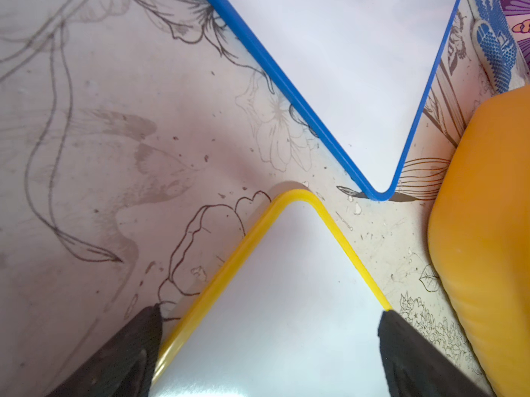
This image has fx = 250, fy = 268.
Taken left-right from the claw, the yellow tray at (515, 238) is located 15.0 cm right.
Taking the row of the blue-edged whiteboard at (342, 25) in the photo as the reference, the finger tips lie below it.
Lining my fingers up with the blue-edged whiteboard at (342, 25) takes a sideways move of 4.4 cm right.
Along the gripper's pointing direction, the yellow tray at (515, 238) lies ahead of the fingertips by 6.1 cm.
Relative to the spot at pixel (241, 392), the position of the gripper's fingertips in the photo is higher.
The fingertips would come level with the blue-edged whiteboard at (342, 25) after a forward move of 11.8 cm.
